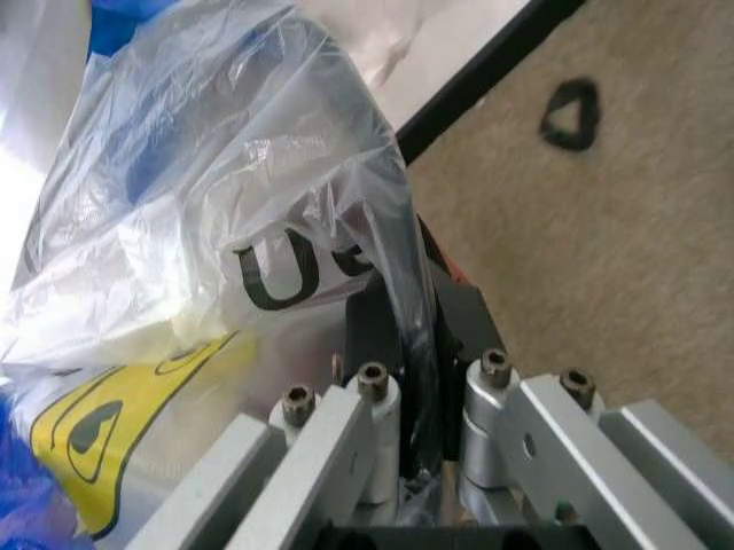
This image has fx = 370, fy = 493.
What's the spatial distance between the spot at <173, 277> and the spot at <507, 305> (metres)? 0.375 metres
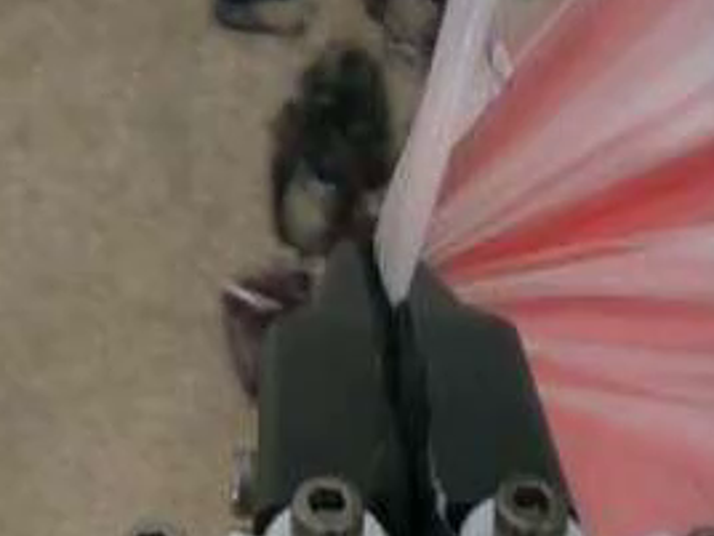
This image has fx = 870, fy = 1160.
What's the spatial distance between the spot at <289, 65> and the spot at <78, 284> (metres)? 0.152 metres
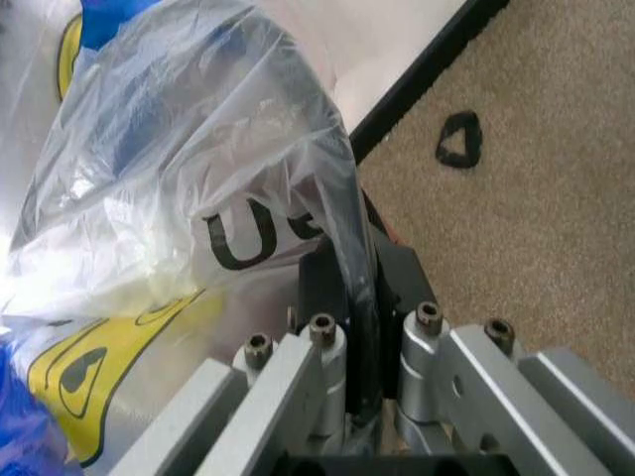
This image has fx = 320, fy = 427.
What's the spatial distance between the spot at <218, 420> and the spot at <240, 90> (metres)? 0.078 metres
